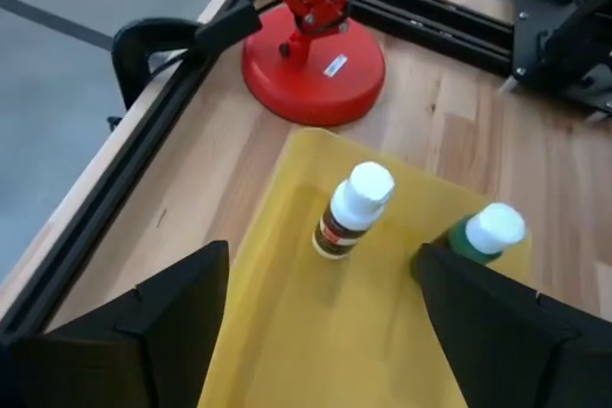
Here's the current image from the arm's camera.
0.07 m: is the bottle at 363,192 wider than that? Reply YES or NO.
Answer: NO
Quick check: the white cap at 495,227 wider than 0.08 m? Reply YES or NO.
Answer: NO
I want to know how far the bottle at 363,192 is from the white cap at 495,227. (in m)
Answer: ~0.083 m
